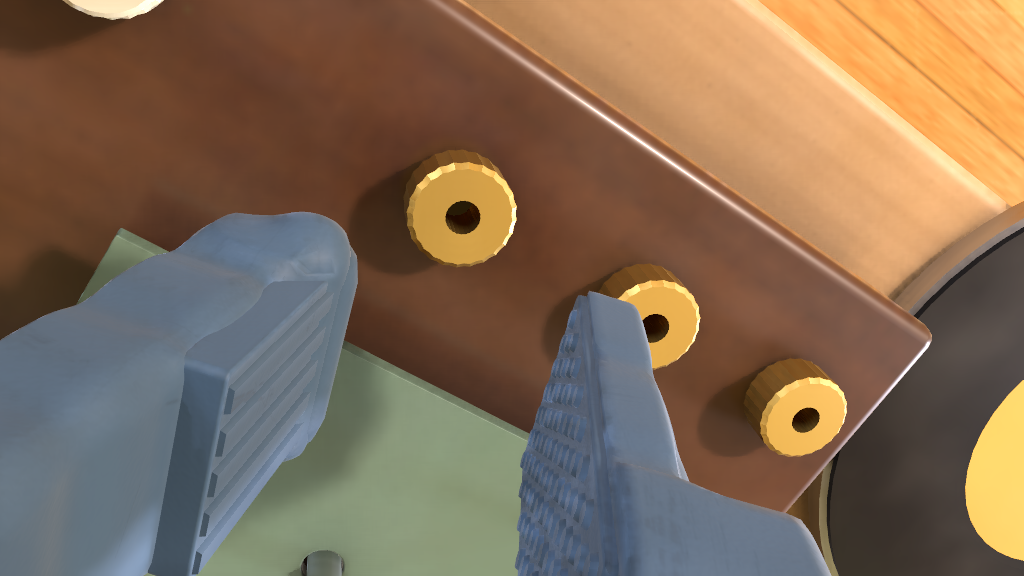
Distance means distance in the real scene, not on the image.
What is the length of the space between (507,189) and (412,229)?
0.019 meters

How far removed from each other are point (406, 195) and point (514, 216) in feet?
0.070

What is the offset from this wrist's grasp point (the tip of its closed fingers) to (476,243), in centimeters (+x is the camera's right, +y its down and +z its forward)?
(-1.2, -2.3, 2.8)

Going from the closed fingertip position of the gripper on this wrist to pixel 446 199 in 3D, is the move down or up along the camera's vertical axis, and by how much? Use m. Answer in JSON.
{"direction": "up", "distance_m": 0.031}

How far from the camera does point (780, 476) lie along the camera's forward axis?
22.3cm

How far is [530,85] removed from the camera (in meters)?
0.173

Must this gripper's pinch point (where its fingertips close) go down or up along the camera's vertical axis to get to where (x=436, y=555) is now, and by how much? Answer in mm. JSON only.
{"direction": "down", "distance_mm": 43}

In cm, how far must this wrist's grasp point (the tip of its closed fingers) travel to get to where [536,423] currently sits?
0.8

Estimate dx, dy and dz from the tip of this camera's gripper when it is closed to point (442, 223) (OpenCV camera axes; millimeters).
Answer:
(-18, -26, 25)

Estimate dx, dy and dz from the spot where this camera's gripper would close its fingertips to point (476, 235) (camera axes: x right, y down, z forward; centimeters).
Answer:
(-1.2, -2.4, 2.7)

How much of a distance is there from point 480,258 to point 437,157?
2.1cm

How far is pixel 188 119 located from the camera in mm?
164

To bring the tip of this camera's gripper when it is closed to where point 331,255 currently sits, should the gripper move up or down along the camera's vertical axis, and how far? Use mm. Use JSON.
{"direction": "up", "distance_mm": 19}

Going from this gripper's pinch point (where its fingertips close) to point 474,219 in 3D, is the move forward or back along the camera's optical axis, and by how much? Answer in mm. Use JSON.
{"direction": "forward", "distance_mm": 30}

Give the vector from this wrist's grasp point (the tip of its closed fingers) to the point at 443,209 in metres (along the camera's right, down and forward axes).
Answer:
(-0.018, -0.029, 0.024)

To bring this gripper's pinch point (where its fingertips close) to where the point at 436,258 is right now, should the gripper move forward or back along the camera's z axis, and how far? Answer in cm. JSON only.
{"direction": "forward", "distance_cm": 2.8}

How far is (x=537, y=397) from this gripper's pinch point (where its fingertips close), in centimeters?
5.8

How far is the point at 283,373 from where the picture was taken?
0.356 feet

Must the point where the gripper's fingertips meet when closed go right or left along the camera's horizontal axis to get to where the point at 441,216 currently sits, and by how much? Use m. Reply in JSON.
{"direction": "left", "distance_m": 0.018}

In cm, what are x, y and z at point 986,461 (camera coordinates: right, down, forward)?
(14.5, 5.3, 27.5)
